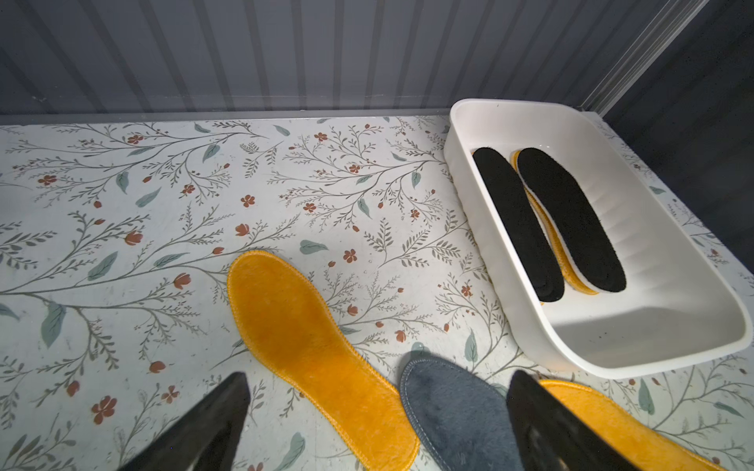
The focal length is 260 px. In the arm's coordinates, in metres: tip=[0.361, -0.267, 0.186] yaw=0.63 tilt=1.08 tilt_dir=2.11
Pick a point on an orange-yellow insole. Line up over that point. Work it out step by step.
Orange-yellow insole: at (310, 346)
Where the gripper would land: (346, 410)
Error right in the image ~ -0.037 m
Error up in the image ~ 0.047 m
Image right, in the arm's axes = (cos(yaw), sin(yaw)) = (cos(0.63), sin(0.63)) = (0.808, 0.589)
Image up, in the arm's axes = (-sin(yaw), cos(yaw)) = (-0.589, 0.808)
Move = error right * image right + error up * image up = -0.037 * (0.808, 0.589) + 0.047 * (-0.589, 0.808) = (-0.058, 0.016) m
Target = tip + move = (0.361, -0.267) + (-0.058, 0.016) = (0.303, -0.251) m
Length of the move = sqrt((-0.058)**2 + 0.016**2) = 0.060 m
Lined up before moving (within 0.02 m)? 0.060 >= 0.02, so no
